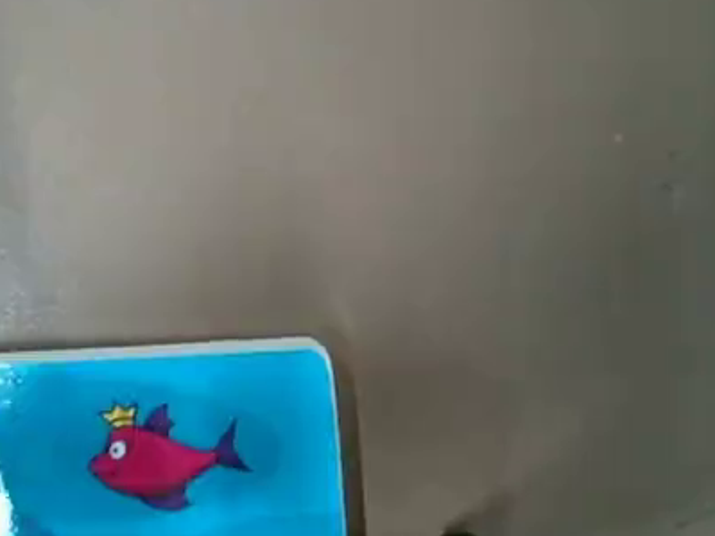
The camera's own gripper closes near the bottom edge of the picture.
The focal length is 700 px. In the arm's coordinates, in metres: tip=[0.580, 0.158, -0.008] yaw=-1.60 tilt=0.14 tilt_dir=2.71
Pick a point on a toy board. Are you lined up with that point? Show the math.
Toy board: at (18, 449)
Where the gripper would land: (259, 534)
Error right in the picture ≈ -0.047 m
Error up in the picture ≈ 0.028 m
Picture right, in the arm's axes = (cos(yaw), sin(yaw)) = (cos(-1.60), sin(-1.60)) = (-0.029, -1.000)
Picture up, in the arm's axes = (-sin(yaw), cos(yaw)) = (1.000, -0.029)
Move = error right * picture right + error up * picture up = -0.047 * (-0.029, -1.000) + 0.028 * (1.000, -0.029) = (0.029, 0.046) m
Target = tip + move = (0.580, 0.158) + (0.029, 0.046) = (0.609, 0.204) m
Length of the move = sqrt(0.029^2 + 0.046^2) = 0.054 m
Lined up (within 0.02 m)? 0.054 >= 0.02, so no
